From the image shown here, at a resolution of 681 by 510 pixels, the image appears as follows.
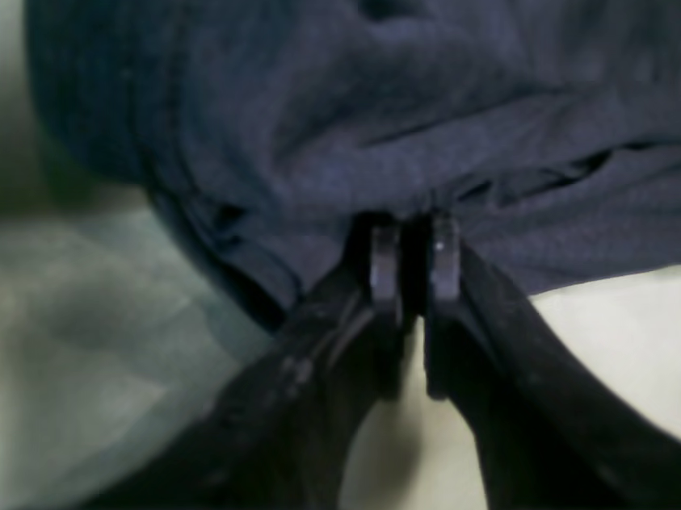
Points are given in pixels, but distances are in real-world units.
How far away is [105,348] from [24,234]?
2.5 centimetres

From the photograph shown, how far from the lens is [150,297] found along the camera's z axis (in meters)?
0.097

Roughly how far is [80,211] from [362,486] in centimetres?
9.4

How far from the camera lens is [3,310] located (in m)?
0.089

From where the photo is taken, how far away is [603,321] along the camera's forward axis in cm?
15.3

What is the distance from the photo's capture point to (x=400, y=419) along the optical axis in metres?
0.123

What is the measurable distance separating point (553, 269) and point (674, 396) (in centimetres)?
10.1

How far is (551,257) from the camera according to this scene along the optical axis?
0.445 ft

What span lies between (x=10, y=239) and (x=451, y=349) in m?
0.084

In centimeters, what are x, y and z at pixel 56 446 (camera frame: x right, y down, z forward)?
(-5.2, 3.6, 9.0)

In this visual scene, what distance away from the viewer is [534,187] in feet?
0.438

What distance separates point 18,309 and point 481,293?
8.5cm

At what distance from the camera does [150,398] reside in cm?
9.6

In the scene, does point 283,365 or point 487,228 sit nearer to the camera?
point 283,365

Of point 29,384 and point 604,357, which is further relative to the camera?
point 604,357

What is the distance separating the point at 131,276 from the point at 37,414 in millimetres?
29

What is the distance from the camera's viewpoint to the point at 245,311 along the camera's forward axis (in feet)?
0.327

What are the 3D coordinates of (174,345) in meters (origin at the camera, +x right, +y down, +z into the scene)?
(-0.034, 0.019, 0.098)

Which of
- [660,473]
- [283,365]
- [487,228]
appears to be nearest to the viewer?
[660,473]

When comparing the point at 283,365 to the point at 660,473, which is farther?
the point at 283,365

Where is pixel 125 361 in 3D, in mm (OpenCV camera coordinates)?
(-42, 21, 95)

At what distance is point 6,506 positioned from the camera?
0.087 meters

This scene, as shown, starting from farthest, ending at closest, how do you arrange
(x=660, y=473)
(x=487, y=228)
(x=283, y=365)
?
(x=487, y=228) → (x=283, y=365) → (x=660, y=473)
